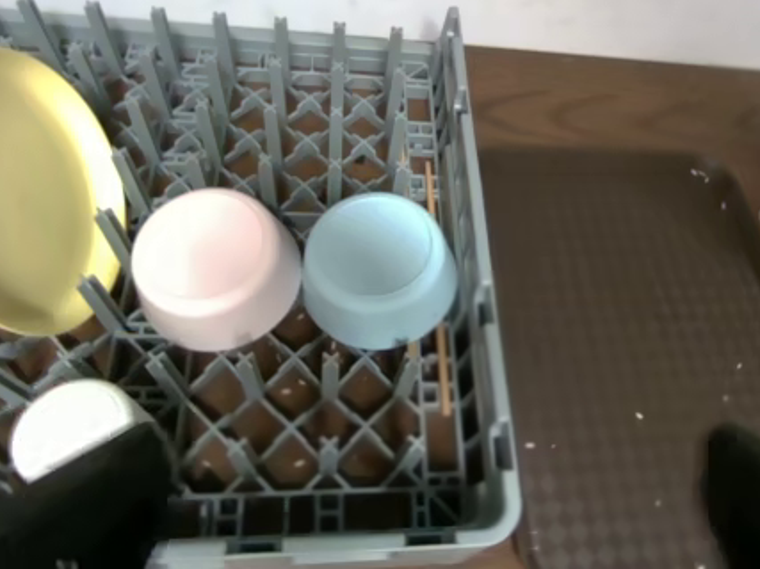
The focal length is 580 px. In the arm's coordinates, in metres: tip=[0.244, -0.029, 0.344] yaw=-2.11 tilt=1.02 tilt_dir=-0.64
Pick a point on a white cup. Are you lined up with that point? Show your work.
White cup: at (79, 427)
Spot straight below the gripper: (340, 564)
Error right in the picture ~ -0.145 m
Error up in the picture ~ 0.055 m
Picture right, in the arm's axes = (cos(yaw), sin(yaw)) = (cos(-2.11), sin(-2.11)) = (-0.513, -0.858)
Picture up, in the arm's axes = (-sin(yaw), cos(yaw)) = (0.858, -0.513)
Move = error right * picture right + error up * picture up = -0.145 * (-0.513, -0.858) + 0.055 * (0.858, -0.513) = (0.122, 0.096) m
New position = tip + move = (0.244, -0.029) + (0.122, 0.096) = (0.366, 0.067) m
Length of the move = sqrt(0.122**2 + 0.096**2) = 0.155 m
Lined up (within 0.02 m)? 0.155 >= 0.02, so no
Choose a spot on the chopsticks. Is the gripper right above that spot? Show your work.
Chopsticks: at (444, 368)
Spot straight below the gripper: (340, 564)
Error right in the picture ~ 0.068 m
Error up in the picture ~ 0.136 m
Picture right, in the arm's axes = (cos(yaw), sin(yaw)) = (cos(-2.11), sin(-2.11)) = (-0.513, -0.858)
Picture up, in the arm's axes = (-sin(yaw), cos(yaw)) = (0.858, -0.513)
Move = error right * picture right + error up * picture up = 0.068 * (-0.513, -0.858) + 0.136 * (0.858, -0.513) = (0.082, -0.128) m
New position = tip + move = (0.244, -0.029) + (0.082, -0.128) = (0.326, -0.157) m
Length of the move = sqrt(0.082**2 + (-0.128)**2) = 0.152 m
Lined up (within 0.02 m)? 0.152 >= 0.02, so no
